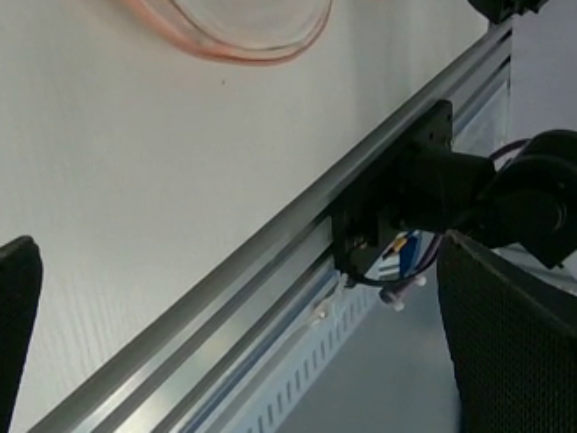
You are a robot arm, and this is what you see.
foreground pick, the point at <214, 165> vs the point at <384, 60>	the point at <214, 165>
the point at <214, 165> distance from the point at <384, 60>	198 millimetres
distance camera to the point at <372, 423>	612 millimetres
farther item, the point at <81, 137> vs the point at <563, 202>	the point at <563, 202>
farther of the point at <318, 44> and the point at <341, 311>	the point at <341, 311>
Euclidean distance the point at <318, 44> to the point at <372, 423>	355 millimetres
